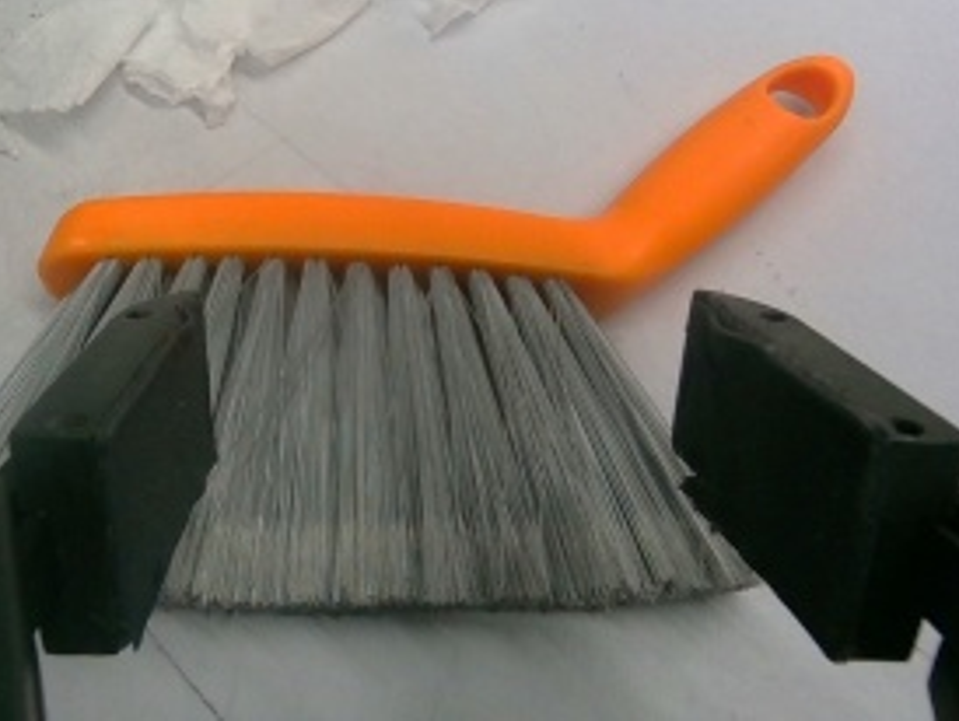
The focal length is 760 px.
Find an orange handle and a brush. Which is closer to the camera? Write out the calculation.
Orange handle: at (610, 250), depth ≈ 15.9 cm
Brush: at (446, 474), depth ≈ 11.6 cm
Comparison: 11.6 < 15.9
Closer: brush
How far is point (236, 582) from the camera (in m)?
0.114
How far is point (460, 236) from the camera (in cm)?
15.5
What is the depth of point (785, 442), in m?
0.077
